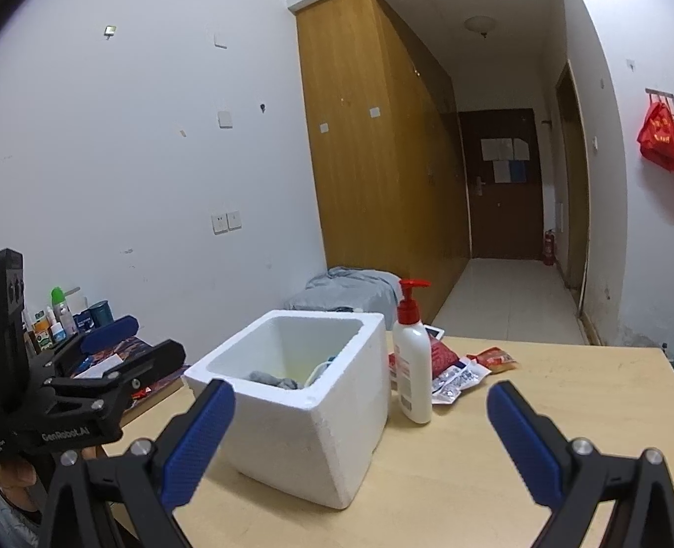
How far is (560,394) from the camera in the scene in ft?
1.116

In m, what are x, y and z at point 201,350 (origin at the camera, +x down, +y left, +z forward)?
(0.337, 0.629, 1.268)

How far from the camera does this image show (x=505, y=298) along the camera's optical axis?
8.183 ft

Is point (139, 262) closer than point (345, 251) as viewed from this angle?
Yes

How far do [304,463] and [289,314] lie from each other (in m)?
0.209

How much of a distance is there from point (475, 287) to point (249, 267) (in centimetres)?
234.3

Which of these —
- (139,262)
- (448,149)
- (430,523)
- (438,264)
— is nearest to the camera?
(430,523)

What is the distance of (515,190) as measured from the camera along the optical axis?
11.025ft

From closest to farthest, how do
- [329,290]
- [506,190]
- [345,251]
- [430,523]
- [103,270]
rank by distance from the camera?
[430,523], [103,270], [329,290], [345,251], [506,190]

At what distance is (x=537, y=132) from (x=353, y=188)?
9.735ft

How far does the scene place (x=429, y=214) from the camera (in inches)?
85.76

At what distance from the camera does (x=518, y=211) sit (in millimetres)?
3417

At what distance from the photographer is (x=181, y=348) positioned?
15.7 cm

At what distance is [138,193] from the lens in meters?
1.002

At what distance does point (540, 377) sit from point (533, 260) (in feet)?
12.526

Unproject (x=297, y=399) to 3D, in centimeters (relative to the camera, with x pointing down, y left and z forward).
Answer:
(9.8, 3.2, 22.4)

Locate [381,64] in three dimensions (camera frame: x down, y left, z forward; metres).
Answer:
(-1.259, -0.233, 1.484)

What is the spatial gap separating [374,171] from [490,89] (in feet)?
9.508

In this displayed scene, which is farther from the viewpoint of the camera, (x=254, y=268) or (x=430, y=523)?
(x=254, y=268)

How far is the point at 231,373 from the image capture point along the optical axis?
33.8 centimetres

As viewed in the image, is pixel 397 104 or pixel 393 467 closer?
pixel 393 467

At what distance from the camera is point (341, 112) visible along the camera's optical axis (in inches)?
67.43

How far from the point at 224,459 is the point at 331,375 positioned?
0.827ft
